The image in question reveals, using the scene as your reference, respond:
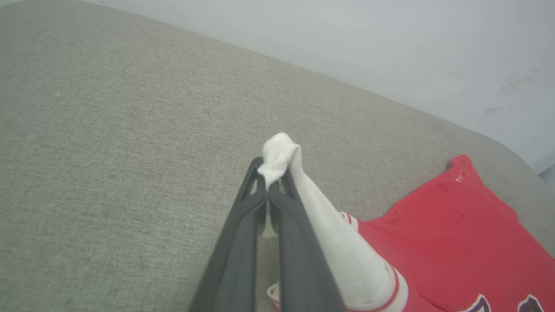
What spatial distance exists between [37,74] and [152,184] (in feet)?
0.566

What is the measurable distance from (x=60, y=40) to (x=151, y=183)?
23.7 cm

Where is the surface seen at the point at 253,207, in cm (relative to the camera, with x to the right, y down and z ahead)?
(-0.8, 1.6, 7.4)

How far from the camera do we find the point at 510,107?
27.92 inches

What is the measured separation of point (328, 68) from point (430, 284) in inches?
21.44

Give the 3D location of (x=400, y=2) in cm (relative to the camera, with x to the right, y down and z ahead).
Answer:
(27.9, -34.7, 50.7)

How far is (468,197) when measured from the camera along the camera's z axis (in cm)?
29.3

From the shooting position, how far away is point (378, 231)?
220 mm

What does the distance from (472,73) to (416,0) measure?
0.288m

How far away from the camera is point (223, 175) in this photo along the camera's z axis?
0.675ft

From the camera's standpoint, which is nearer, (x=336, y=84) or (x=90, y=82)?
(x=90, y=82)

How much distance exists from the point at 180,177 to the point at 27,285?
0.353 feet

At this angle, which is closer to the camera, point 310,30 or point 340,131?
point 340,131

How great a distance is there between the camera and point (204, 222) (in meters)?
0.178

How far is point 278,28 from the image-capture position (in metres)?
0.545

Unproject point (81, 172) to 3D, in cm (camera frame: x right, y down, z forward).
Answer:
(-14.5, 1.2, 16.9)

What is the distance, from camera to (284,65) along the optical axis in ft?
1.373

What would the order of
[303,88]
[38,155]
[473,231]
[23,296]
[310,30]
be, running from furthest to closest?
[310,30]
[303,88]
[473,231]
[38,155]
[23,296]

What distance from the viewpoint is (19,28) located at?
0.833ft

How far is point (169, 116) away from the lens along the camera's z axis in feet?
0.754

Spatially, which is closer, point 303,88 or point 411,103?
point 303,88

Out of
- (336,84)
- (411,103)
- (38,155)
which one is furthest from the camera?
(411,103)

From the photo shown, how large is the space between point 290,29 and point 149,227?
1.753 feet
